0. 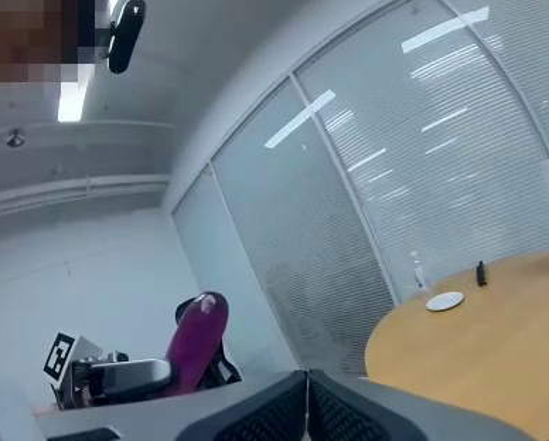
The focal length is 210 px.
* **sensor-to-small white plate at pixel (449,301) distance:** 0.62m
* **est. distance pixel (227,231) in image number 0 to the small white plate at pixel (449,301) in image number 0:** 1.90m
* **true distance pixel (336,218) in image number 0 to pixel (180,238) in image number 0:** 2.20m
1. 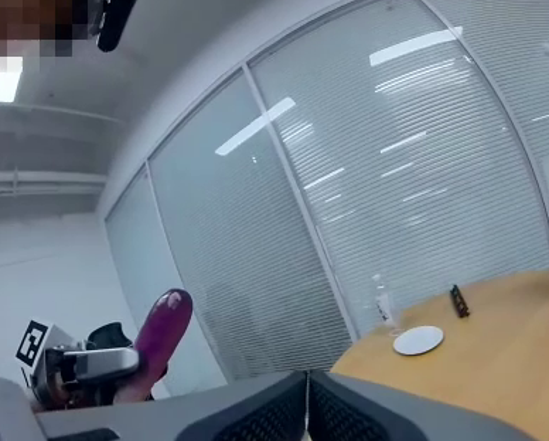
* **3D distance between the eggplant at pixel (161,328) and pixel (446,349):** 0.63m
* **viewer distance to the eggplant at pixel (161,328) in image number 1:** 0.21m
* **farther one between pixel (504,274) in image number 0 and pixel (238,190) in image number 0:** pixel (238,190) in image number 0
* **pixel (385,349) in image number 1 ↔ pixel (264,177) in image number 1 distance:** 1.04m
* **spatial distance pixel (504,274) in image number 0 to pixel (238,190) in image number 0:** 1.94m
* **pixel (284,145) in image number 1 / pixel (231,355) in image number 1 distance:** 1.42m
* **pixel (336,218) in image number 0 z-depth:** 1.38m
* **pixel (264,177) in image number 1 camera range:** 1.24m
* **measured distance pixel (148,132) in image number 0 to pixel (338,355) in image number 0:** 3.44m
